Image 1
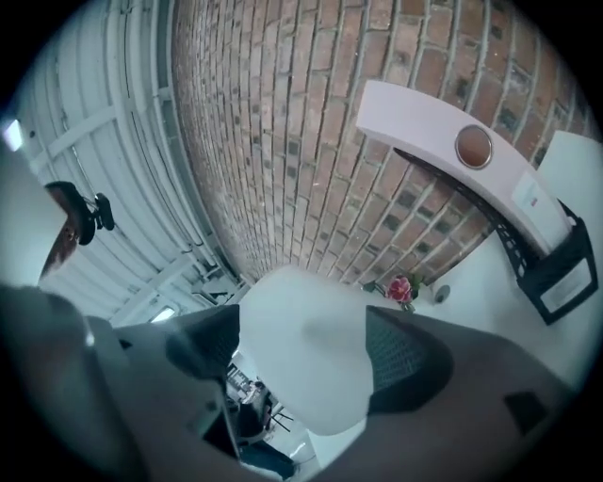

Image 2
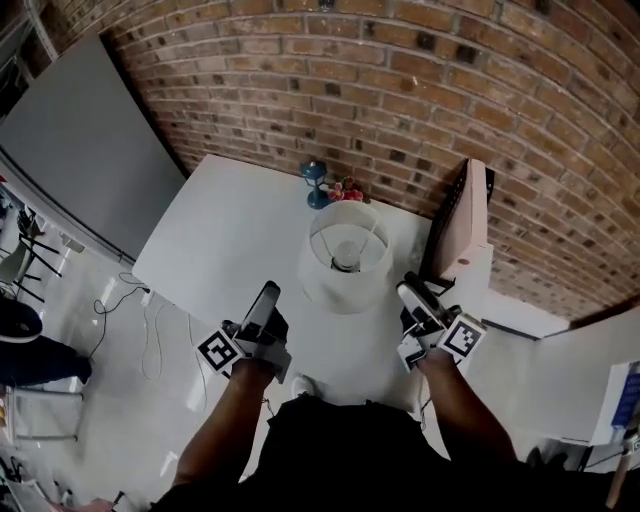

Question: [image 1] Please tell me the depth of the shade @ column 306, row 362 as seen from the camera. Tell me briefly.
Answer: Somewhere near 10.4 cm.

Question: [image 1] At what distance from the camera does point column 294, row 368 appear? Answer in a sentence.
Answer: I'd say 10.4 cm.

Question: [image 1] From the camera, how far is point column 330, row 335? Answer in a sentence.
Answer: It's 11.4 cm away.

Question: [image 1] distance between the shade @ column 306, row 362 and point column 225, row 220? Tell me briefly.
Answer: 124.8 cm

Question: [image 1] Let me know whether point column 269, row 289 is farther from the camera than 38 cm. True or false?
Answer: False

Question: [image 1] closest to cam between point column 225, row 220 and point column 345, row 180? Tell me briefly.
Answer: Point column 345, row 180.

